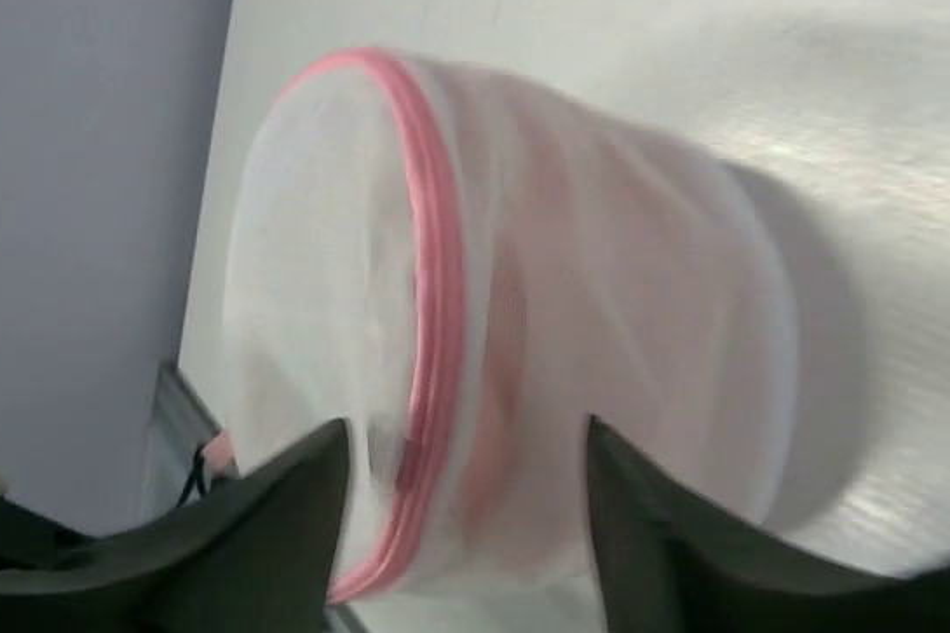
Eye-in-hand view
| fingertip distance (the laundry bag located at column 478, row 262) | 37 mm. |
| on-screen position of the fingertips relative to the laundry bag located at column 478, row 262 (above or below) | Below. |
